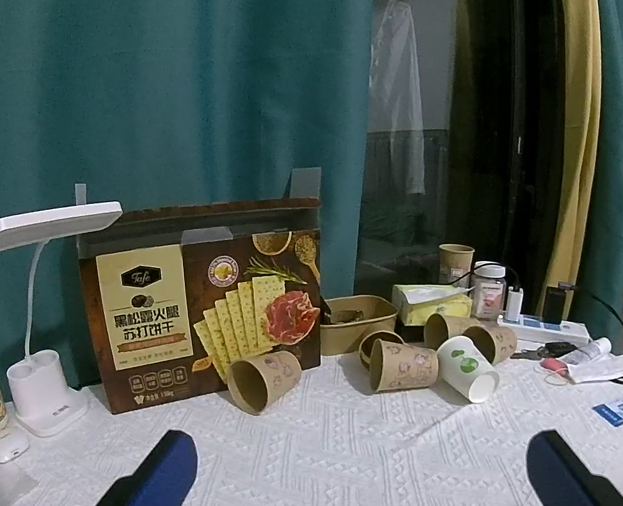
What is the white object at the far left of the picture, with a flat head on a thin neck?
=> It is a white desk lamp.
Tell me: the point at (325, 378) or the point at (157, 428), which is nearer the camera?
=> point at (157, 428)
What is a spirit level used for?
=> A spirit level is used to check whether a surface is perfectly horizontal or vertical.
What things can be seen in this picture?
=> There is a cracker box, several paper cups, a desk lamp, a tissue pack, a small bottle, a power strip, curtains and a cloth-covered table.
Compare the depth of the point at (212, 272) and the white tablecloth @ (339, 498); which is closer to the camera?
=> white tablecloth @ (339, 498)
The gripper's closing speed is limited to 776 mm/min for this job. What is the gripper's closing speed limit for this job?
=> The closing speed limit is 776 mm/min.
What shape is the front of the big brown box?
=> Roughly rectangular.
